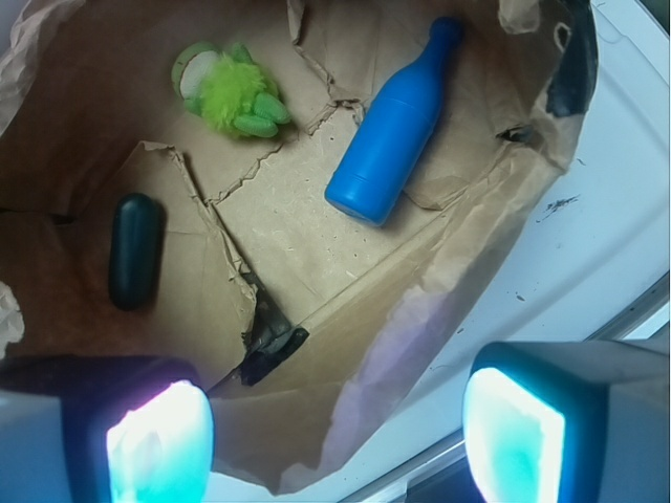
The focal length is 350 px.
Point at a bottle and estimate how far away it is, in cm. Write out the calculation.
Position in the image: (393, 132)
Endpoints: (372, 101), (432, 133)
Span in the image = √((432 − 372)² + (133 − 101)²) = 68 px
Real span ≈ 3.2 cm
Distance = focal length × real span ÷ span in the image = 350 × 3.2 ÷ 68 = 16.5 cm
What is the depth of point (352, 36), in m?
0.19
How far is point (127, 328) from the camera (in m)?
0.22
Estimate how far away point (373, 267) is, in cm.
19.3
